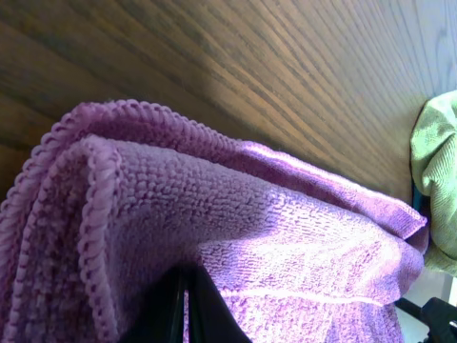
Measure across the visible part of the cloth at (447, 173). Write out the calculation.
Real size ≈ 20.0 cm
Edges: (447, 93), (447, 272)
Size in pixels = 272 - 93 = 179 px
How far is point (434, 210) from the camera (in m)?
0.312
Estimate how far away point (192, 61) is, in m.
0.094
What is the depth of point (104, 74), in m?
0.075
